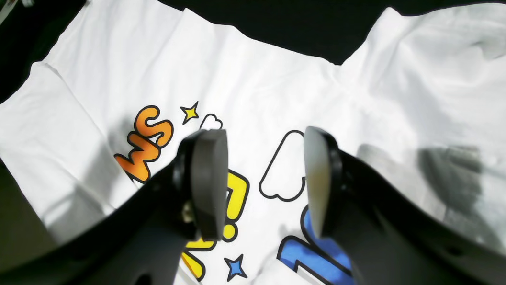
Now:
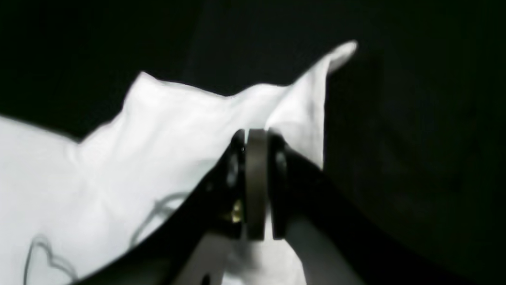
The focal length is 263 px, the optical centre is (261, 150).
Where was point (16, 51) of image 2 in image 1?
[299, 4]
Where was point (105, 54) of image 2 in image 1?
[368, 13]
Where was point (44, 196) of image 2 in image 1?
[293, 105]
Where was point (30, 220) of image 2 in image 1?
[278, 120]
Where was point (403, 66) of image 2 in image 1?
out of view
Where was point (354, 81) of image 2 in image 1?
out of view
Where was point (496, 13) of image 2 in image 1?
out of view
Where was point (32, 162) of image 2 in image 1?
[290, 80]
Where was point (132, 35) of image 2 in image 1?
[394, 1]
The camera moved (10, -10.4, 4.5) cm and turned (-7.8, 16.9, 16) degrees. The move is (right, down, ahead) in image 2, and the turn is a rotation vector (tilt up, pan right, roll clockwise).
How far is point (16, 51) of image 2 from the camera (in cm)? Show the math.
In image 1: (299, 4)
Lens distortion: small
Without the rotation = (299, 4) rotated by (7.8, -16.9, -16) degrees = (169, -45)
Parallax in x = 169 - 16 = 153 px
Pixels from centre = 169 - 261 = -92 px
Depth = (focal length * move right - pixels from centre * move ahead) / parallax = (263 * 10 - (-92) * 4.5) / 153 = (2630 - (-414)) / 153 = 3044 / 153 = 19.9 cm
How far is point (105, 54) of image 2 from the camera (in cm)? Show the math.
In image 1: (368, 13)
Lens distortion: small
Without the rotation = (368, 13) rotated by (7.8, -16.9, -16) degrees = (244, -42)
Parallax in x = 244 - 105 = 139 px
Pixels from centre = 244 - 261 = -17 px
Depth = (focal length * move right - pixels from centre * move ahead) / parallax = (263 * 10 - (-17) * 4.5) / 139 = (2630 - (-76.5)) / 139 = 2706.5 / 139 = 19.5 cm
